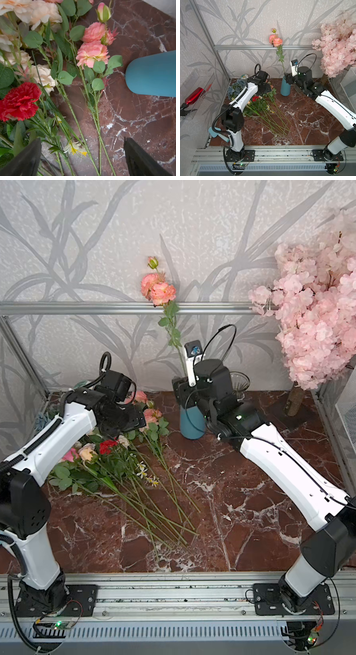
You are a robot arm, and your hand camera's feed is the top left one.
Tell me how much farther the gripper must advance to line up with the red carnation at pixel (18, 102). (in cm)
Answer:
5.7
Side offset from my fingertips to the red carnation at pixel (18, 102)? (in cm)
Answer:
9.3 to the left
